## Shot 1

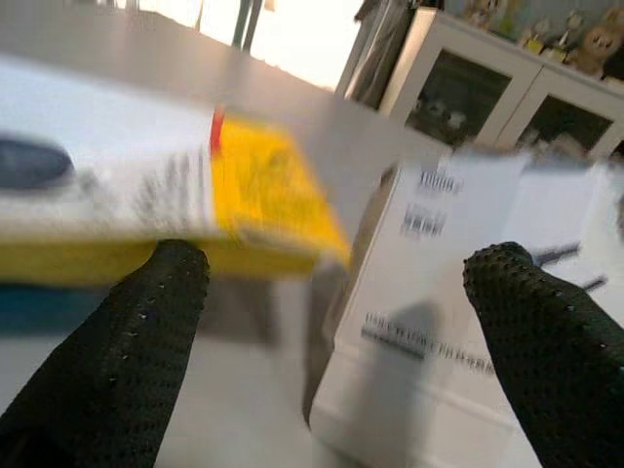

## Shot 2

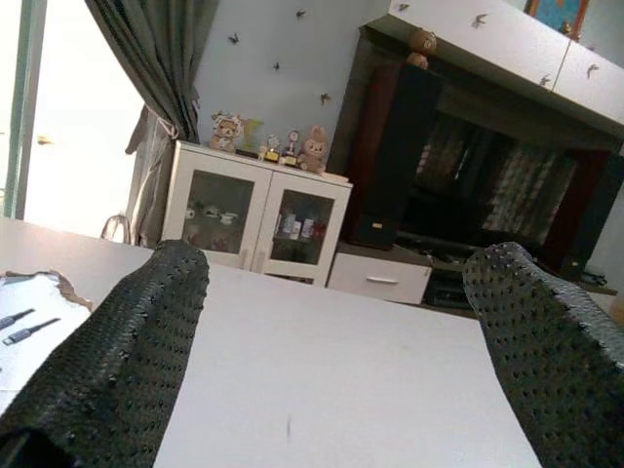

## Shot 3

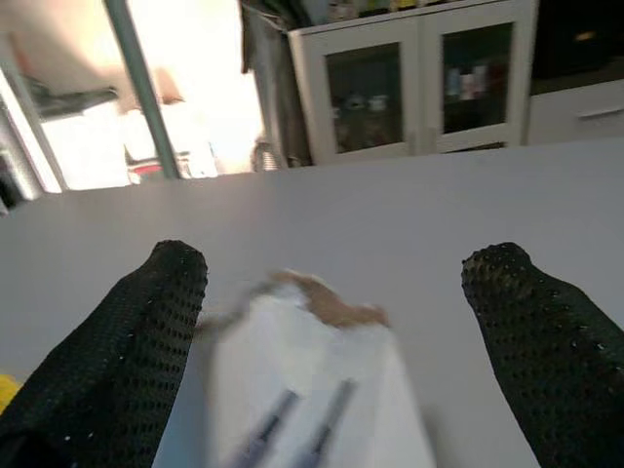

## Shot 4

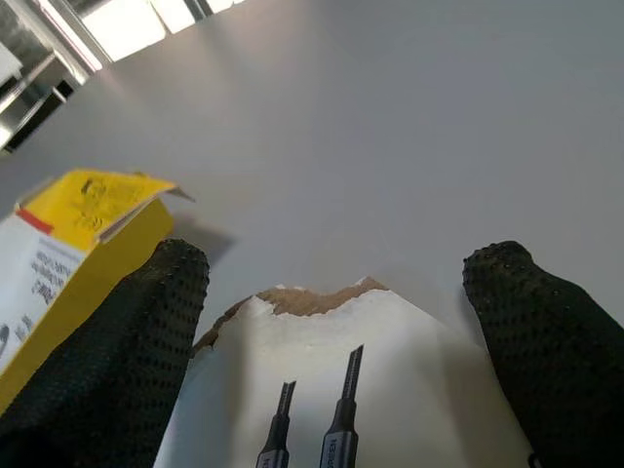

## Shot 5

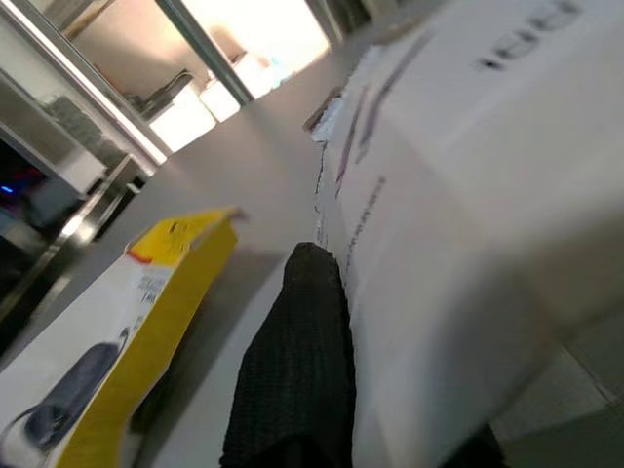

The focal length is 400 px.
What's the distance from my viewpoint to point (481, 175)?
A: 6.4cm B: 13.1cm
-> A: 6.4cm
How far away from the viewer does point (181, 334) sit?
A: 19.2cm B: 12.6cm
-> A: 19.2cm
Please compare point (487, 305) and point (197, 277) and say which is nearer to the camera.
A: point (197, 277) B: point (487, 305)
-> B: point (487, 305)
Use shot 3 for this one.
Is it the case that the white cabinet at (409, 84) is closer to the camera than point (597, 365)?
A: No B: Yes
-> A: No
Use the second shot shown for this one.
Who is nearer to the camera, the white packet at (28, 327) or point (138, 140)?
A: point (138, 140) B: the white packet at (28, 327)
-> B: the white packet at (28, 327)
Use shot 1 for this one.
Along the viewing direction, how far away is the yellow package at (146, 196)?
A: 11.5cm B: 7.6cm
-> A: 11.5cm
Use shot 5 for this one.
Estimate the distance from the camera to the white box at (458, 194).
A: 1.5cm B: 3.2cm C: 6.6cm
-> C: 6.6cm
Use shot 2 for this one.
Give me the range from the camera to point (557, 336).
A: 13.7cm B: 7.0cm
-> B: 7.0cm
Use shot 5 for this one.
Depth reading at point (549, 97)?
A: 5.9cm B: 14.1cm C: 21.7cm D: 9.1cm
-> A: 5.9cm
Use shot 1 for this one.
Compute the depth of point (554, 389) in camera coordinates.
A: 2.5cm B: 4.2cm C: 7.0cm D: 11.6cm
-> C: 7.0cm
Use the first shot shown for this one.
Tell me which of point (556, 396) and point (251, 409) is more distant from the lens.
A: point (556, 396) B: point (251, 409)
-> B: point (251, 409)
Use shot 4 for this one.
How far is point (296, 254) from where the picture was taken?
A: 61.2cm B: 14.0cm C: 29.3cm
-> B: 14.0cm
